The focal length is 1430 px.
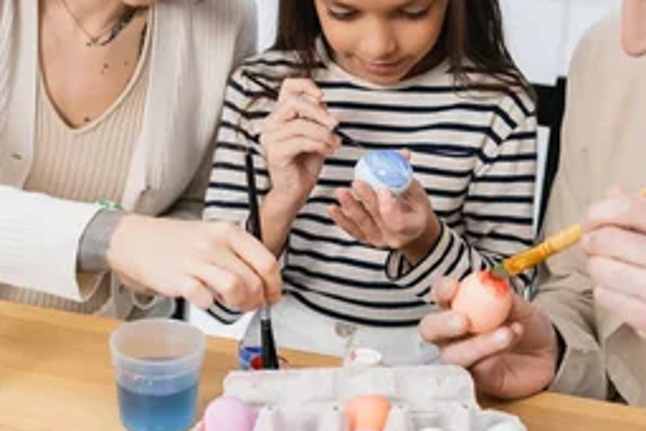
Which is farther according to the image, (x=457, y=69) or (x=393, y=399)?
(x=457, y=69)

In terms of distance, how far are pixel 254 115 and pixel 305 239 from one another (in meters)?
0.17

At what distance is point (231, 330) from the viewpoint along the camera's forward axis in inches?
120

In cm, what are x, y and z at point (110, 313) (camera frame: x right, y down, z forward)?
(-28, 13, 186)

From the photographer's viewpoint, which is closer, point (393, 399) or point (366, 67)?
point (393, 399)

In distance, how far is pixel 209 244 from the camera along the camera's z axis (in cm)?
140

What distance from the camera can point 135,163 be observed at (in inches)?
72.2

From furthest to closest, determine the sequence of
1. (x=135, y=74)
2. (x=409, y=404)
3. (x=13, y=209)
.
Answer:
(x=135, y=74) → (x=13, y=209) → (x=409, y=404)

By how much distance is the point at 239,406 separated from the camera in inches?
50.0

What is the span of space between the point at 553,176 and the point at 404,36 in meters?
0.29

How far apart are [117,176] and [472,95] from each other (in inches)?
18.8

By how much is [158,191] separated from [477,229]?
415 millimetres

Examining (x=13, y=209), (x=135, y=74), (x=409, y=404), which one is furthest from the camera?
(x=135, y=74)

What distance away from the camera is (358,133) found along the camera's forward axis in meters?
1.80

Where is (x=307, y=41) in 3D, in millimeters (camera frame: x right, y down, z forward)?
(-20, -221, 1808)

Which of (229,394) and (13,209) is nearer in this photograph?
(229,394)

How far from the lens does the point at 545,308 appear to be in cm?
163

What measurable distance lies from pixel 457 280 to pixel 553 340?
0.12 meters

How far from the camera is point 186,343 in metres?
1.38

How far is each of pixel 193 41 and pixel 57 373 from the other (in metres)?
0.60

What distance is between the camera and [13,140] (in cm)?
181

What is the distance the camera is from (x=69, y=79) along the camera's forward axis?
185 cm

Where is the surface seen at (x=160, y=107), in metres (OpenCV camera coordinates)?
(-0.21, -0.14, 1.83)
